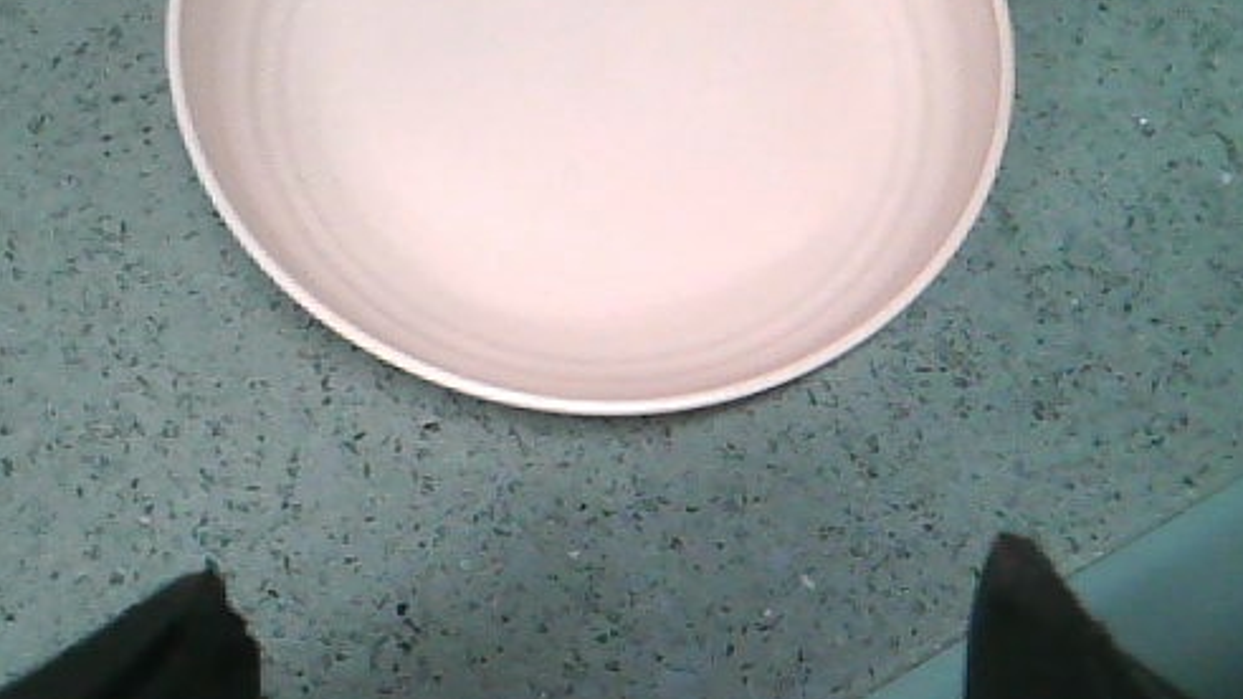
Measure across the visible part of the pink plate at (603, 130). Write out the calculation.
Actual span ≈ 18.6 cm
Edge pixels: (183, 130), (1003, 130)
Span in the image = 1003 - 183 = 820 px
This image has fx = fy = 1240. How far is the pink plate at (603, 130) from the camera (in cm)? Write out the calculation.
Depth = focal length · actual span / span in the image = 1240 · 18.6 / 820 = 28.1 cm
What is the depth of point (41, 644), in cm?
26.1
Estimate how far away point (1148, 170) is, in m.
0.323
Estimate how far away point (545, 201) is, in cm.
30.4
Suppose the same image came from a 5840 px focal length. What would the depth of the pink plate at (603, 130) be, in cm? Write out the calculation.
Depth = focal length · actual span / span in the image = 5840 · 18.6 / 820 = 132.5 cm
